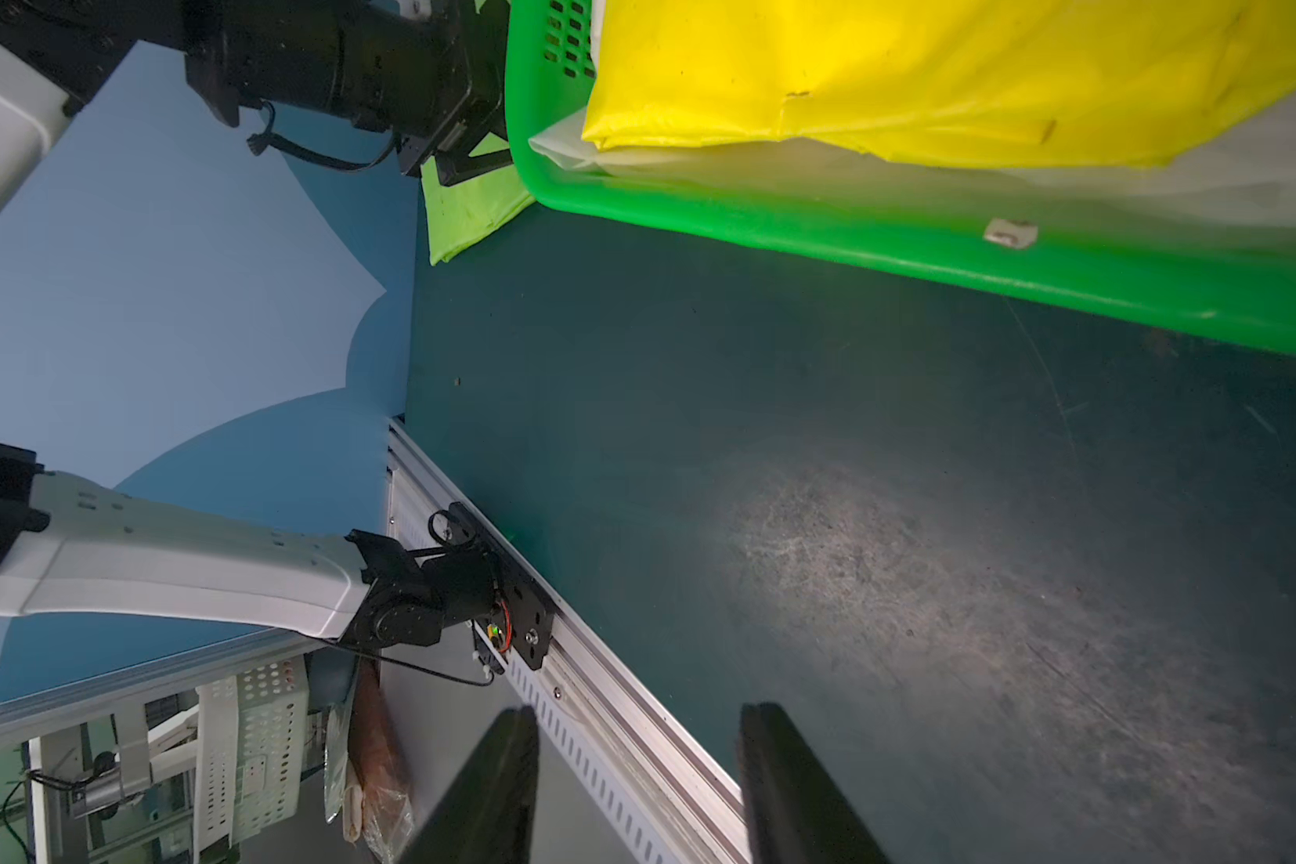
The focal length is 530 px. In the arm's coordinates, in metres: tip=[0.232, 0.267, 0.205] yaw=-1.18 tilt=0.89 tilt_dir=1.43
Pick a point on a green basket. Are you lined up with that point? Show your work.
Green basket: pixel (1076, 272)
Spot straight below the gripper: (955, 566)
Gap right in the image ≈ 0.047 m
Gap up in the image ≈ 0.091 m
Image right, in the arm's axes = (cos(yaw), sin(yaw)) = (cos(-1.18), sin(-1.18)) = (0.381, -0.925)
Image up, in the arm's axes = (-sin(yaw), cos(yaw)) = (0.925, 0.381)
Move = gap right × image right + gap up × image up = 0.047 × (0.381, -0.925) + 0.091 × (0.925, 0.381) = (0.102, -0.009) m
New position = tip + move = (0.232, 0.267) + (0.102, -0.009) = (0.334, 0.258) m
Length of the move = √(0.102² + (-0.009)²) = 0.102 m
Lined up (within 0.02 m)? 0.102 ≥ 0.02, so no
